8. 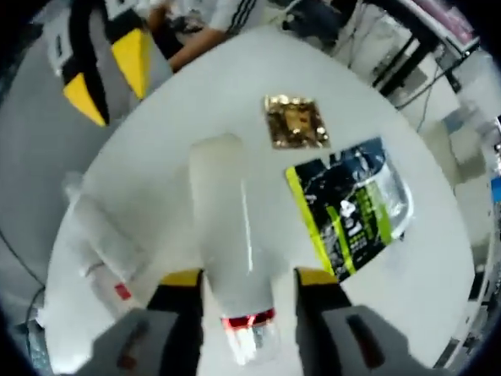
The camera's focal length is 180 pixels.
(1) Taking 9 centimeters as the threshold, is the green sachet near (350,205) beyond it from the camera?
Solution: Yes.
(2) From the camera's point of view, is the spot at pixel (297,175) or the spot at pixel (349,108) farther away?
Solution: The spot at pixel (349,108).
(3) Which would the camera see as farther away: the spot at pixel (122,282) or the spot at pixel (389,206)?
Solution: The spot at pixel (389,206).
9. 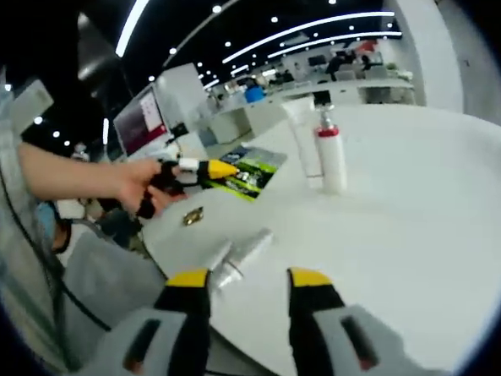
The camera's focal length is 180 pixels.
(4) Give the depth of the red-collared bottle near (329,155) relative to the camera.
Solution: Approx. 28.4 centimeters.
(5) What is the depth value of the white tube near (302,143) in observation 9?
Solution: Approx. 30.8 centimeters.
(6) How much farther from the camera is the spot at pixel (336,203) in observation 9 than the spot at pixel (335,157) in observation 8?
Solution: 13.8 centimeters.
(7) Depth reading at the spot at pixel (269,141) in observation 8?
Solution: Approx. 15.8 centimeters.
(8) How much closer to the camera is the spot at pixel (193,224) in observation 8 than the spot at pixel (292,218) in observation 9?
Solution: 17.9 centimeters.
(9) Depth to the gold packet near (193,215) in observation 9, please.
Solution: Approx. 43.8 centimeters.
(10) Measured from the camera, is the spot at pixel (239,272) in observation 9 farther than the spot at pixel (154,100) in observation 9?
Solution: No.
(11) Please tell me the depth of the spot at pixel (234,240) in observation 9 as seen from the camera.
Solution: Approx. 31.7 centimeters.
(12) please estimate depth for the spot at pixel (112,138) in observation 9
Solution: Approx. 403.2 centimeters.
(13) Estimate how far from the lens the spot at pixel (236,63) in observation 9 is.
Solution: Approx. 481.6 centimeters.
